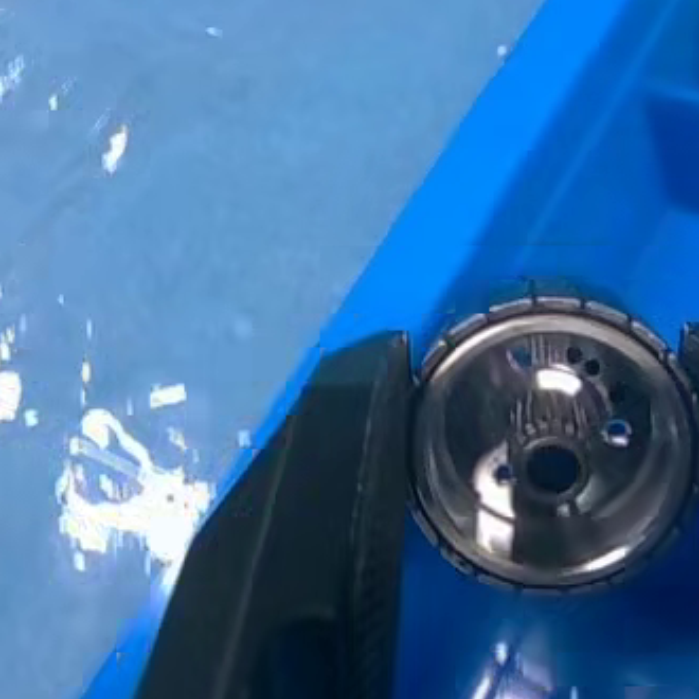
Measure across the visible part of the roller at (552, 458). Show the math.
Actual size ≈ 3.3 cm
Endpoints: (552, 297), (552, 589)
Size in the image = 589 − 297 = 292 px
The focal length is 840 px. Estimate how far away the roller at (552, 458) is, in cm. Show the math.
Distance = focal length × actual size ÷ size in the image = 840 × 3.3 ÷ 292 = 9.5 cm
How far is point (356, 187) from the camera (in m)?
0.208
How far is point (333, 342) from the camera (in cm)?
11.3
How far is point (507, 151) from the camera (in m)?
0.123
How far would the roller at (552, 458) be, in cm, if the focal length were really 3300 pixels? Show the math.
Distance = focal length × actual size ÷ size in the image = 3300 × 3.3 ÷ 292 = 37.3 cm
